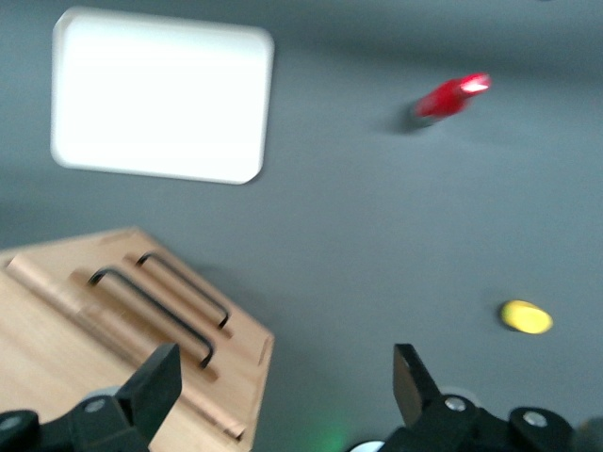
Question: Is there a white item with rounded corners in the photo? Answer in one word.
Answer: Yes

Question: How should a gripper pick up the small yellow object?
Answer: Pinch it gently by its sides.

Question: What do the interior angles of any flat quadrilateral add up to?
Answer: 360 degrees

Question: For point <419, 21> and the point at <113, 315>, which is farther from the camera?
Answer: point <419, 21>

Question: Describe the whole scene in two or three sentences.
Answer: A plain grey surface holds a white rounded rectangular item, a red object and a small yellow object. A light wooden box-like piece with two dark handles sits at the lower left. Black gripper fingers reach in from the bottom edge.

